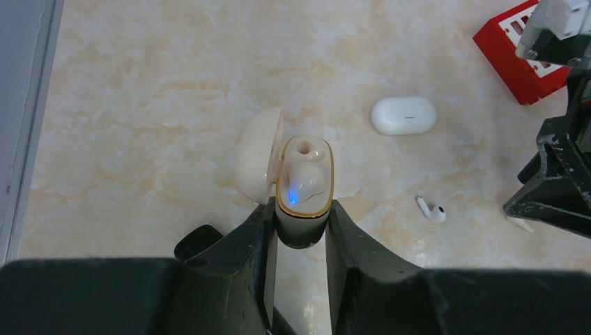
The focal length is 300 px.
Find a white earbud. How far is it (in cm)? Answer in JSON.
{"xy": [435, 216], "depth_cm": 29.4}
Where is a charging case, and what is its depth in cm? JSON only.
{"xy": [296, 167], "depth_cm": 11.9}
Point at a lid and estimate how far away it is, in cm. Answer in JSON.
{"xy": [257, 157], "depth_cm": 11.6}
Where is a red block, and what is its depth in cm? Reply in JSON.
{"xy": [534, 78], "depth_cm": 30.6}
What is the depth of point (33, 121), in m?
0.320
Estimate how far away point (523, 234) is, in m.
0.301
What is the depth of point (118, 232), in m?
0.290
